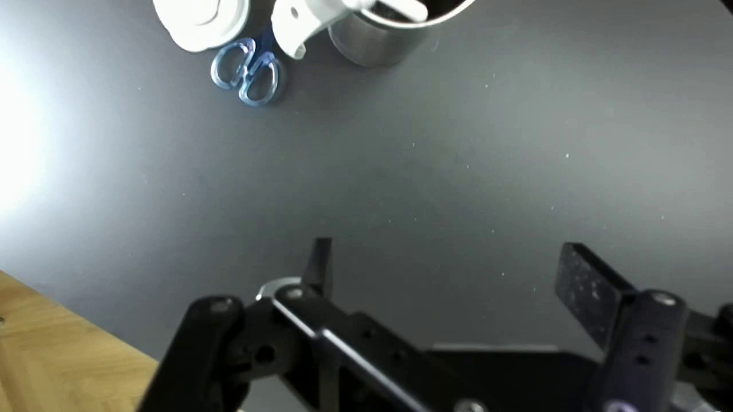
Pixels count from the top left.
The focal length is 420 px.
[request] Depth reading at point (52, 121) (cm)? Roughly is fine. Say it as you would aloud.
[reply] Forty-three centimetres
[request] Could you tell me how far apart point (172, 94) and point (596, 90) really are (cm)? Roughly is fine. Say it as you would aloud.
[reply] Forty-five centimetres
[request] How far is it from point (52, 121) over to point (710, 138) (cm)? Roughly is fine. Say it as you would aloud.
[reply] Seventy-one centimetres
